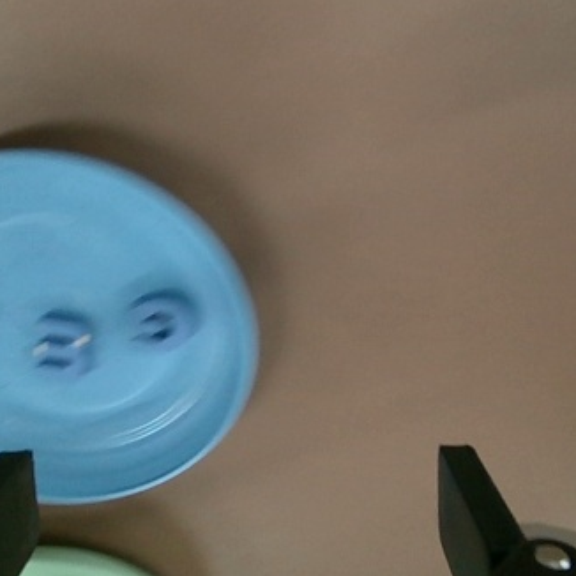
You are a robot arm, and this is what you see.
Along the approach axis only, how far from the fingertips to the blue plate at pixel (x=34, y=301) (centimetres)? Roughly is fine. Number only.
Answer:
18
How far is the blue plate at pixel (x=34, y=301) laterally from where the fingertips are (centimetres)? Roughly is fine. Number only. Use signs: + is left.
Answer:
+11
